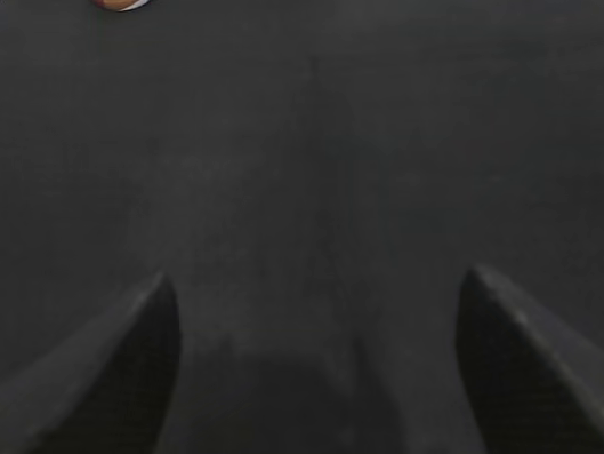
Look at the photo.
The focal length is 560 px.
How far away does pixel (186,453) sit from the point where this was shot?
a. 251 millimeters
b. 418 millimeters
c. 1157 millimeters
d. 696 millimeters

a. 251 millimeters

Calculate the distance from pixel (538,44) to pixel (186,453).
a. 346 millimeters
b. 205 millimeters

a. 346 millimeters

what is distance of pixel (538,44) to the camera
a. 1020 millimeters
b. 392 millimeters
c. 632 millimeters
d. 243 millimeters

b. 392 millimeters

